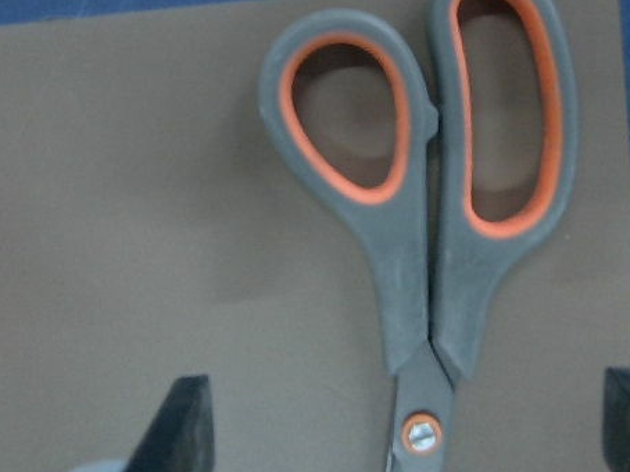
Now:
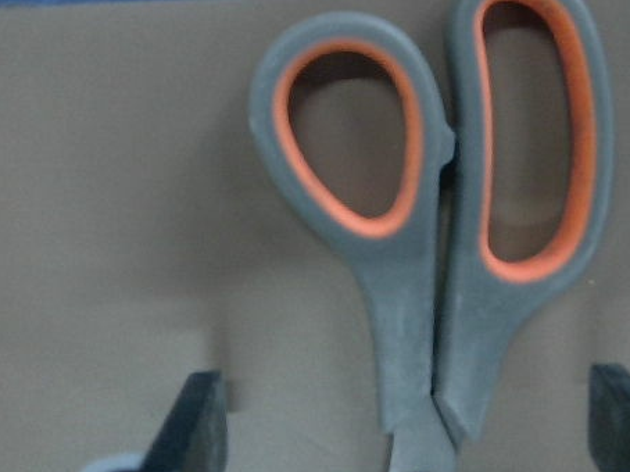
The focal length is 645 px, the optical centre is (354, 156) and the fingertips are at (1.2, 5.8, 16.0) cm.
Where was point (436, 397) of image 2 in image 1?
[433, 342]
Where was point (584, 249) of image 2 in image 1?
[556, 207]
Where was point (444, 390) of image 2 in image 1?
[440, 335]
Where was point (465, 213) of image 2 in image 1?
[451, 180]
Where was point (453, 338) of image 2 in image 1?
[444, 289]
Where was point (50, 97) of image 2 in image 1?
[87, 97]
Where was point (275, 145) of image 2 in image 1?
[282, 128]
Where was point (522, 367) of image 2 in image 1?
[507, 311]
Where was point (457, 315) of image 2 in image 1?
[447, 269]
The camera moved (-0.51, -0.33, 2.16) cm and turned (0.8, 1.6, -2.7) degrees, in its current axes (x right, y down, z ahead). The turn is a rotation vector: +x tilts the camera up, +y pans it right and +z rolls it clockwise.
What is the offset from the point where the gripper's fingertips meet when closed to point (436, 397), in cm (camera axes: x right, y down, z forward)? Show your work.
Match in image 1: (433, 342)
Lens distortion: small
With the camera's turn undone = (433, 342) rotated by (-0.8, -1.6, 2.7) degrees = (406, 354)
Parallax in y = 354 − 397 = -43 px
Pixels from centre = 354 − 156 = 198 px
Depth = (focal length × move down − pixels from centre × move ahead) / parallax = (645 × (-0.33) − 198 × 2.16) / (-43) = (-212.85 − 427.68) / (-43) = -640.53 / (-43) = 14.9 cm
Right of the camera = (x − centre x) × depth / focal length = (436 − 354) × 14.9 / 645 = 1.9 cm
Down from the camera = (y − centre y) × depth / focal length = (397 − 156) × 14.9 / 645 = 5.6 cm
Offset = (right, down, depth) − fingertips = (1.9, 5.6, 14.9) − (1.2, 5.8, 16.0) = (0.7, -0.2, -1.1) cm
Would closing now pinch that exact spot? yes
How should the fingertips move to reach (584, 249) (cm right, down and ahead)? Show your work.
Match in image 1: (556, 207)
Lens distortion: small
With the camera's turn undone = (556, 207) rotated by (-0.8, -1.6, 2.7) degrees = (534, 225)
Parallax in x = 534 − 584 = -50 px
Pixels from centre = 534 − 354 = 180 px
Depth = (focal length × move right − pixels from centre × move ahead) / parallax = (645 × (-0.51) − 180 × 2.16) / (-50) = (-328.95 − 388.8) / (-50) = -717.75 / (-50) = 14.4 cm
Right of the camera = (x − centre x) × depth / focal length = (584 − 354) × 14.4 / 645 = 5.1 cm
Down from the camera = (y − centre y) × depth / focal length = (249 − 156) × 14.4 / 645 = 2.1 cm
Offset = (right, down, depth) − fingertips = (5.1, 2.1, 14.4) − (1.2, 5.8, 16.0) = (3.9, -3.7, -1.6) cm
Would closing now pinch that exact spot? no
